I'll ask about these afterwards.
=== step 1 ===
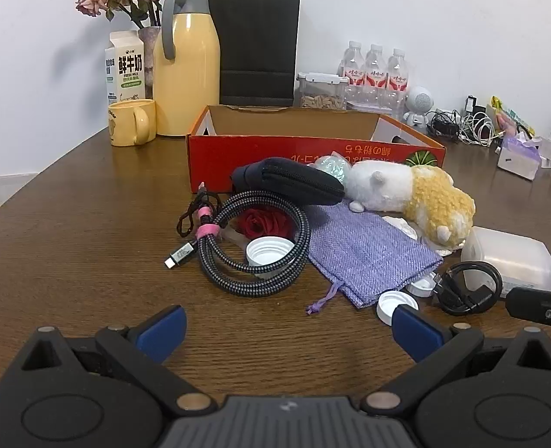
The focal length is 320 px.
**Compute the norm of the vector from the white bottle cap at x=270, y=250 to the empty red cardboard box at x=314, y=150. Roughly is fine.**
Approx. 162 mm

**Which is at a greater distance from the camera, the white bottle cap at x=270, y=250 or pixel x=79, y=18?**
Pixel x=79, y=18

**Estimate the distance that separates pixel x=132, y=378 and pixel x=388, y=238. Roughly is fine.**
Approx. 246 mm

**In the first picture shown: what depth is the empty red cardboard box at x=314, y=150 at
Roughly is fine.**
Approx. 364 mm

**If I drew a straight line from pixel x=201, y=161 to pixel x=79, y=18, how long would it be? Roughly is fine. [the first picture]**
Approx. 746 mm

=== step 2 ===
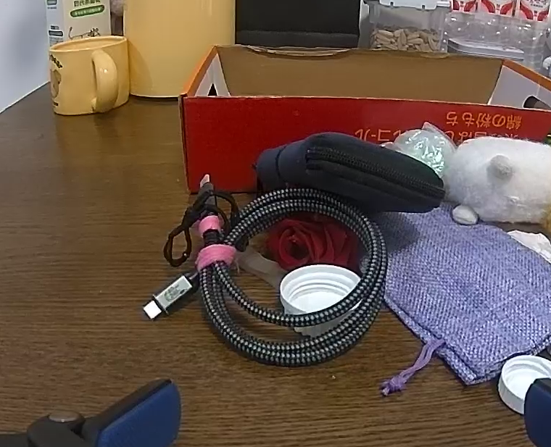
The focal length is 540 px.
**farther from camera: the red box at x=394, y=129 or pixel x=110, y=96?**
Pixel x=110, y=96

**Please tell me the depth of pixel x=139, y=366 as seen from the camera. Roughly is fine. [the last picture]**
Approx. 230 mm

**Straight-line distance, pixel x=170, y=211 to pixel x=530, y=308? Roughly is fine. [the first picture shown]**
Approx. 332 mm

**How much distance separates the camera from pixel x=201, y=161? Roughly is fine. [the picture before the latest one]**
Approx. 360 mm

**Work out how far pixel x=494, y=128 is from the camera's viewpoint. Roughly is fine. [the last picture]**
Approx. 360 mm

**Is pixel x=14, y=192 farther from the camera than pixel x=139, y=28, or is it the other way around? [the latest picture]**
Pixel x=139, y=28

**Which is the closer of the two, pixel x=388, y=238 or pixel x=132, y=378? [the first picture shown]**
Pixel x=132, y=378

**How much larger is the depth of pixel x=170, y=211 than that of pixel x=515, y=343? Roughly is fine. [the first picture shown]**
Approx. 266 mm

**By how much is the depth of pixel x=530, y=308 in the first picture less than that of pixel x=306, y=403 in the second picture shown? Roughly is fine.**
68 mm

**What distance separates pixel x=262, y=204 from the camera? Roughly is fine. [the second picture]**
Approx. 274 mm

